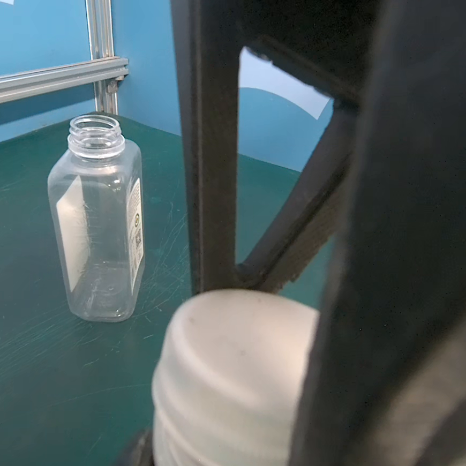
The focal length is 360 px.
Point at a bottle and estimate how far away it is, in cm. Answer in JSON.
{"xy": [94, 181], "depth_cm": 25.1}
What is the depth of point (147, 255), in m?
0.393
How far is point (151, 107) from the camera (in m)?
0.736
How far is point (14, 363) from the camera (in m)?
0.276
